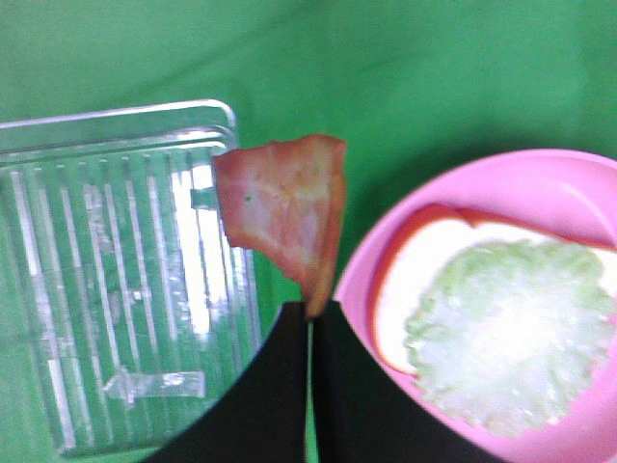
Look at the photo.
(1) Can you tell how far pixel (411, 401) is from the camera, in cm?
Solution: 7.5 centimeters.
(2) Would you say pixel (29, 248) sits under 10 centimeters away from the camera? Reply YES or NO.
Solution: NO.
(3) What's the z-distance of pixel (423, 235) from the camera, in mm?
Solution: 248 millimeters.
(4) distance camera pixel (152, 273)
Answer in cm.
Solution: 26.4 centimeters.
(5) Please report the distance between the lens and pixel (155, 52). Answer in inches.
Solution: 9.6 inches.
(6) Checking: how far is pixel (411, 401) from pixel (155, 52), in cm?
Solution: 22.1 centimeters.
